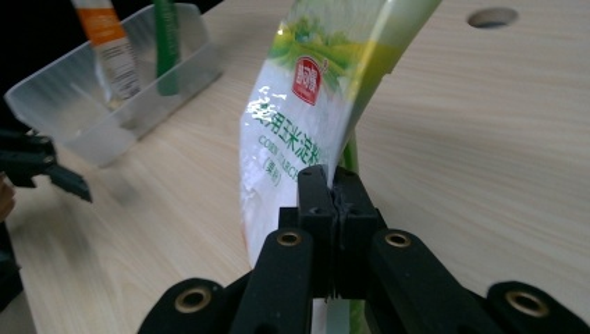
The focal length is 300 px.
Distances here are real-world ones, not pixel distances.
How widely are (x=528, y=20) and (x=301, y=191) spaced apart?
1.213ft

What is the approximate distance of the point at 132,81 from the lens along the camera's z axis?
39.9 cm

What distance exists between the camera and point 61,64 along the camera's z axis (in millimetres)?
405

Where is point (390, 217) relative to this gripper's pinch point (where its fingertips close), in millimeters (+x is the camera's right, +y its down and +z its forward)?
(60, 30, 105)

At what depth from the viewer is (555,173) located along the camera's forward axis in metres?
0.20

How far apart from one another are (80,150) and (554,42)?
504 millimetres

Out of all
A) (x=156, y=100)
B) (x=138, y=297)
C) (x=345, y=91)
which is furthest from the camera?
(x=156, y=100)

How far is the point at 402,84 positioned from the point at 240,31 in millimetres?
342

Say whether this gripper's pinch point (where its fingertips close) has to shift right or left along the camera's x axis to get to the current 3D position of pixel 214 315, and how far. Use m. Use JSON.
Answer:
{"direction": "left", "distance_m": 0.022}

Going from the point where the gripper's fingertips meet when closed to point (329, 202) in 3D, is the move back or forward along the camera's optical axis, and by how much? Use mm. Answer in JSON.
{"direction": "back", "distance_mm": 30}

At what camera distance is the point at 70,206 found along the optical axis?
344 millimetres

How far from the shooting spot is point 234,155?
12.45 inches

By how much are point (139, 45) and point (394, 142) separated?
1.370 feet

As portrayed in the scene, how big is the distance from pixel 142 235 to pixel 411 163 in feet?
0.81

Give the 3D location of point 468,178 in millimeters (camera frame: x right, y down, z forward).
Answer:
(126, 9, 219)

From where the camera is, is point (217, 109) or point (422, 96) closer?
point (422, 96)

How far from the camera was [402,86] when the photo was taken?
12.06 inches

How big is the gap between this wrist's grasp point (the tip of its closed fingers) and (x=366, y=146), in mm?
167

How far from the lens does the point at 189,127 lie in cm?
37.7

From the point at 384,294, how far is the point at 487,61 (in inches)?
12.25

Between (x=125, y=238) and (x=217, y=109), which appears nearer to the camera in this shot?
(x=125, y=238)

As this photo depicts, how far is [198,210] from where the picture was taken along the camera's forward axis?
28.0 cm

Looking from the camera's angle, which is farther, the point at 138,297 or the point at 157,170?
the point at 157,170

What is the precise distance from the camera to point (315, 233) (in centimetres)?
7.6

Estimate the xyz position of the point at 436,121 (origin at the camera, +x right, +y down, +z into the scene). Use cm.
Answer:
(12.4, -3.9, 26.3)

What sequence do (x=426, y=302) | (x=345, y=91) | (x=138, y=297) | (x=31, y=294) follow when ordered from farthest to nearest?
(x=31, y=294) > (x=138, y=297) > (x=345, y=91) > (x=426, y=302)

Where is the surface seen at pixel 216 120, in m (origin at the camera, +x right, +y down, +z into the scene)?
(-0.095, -0.057, 0.368)
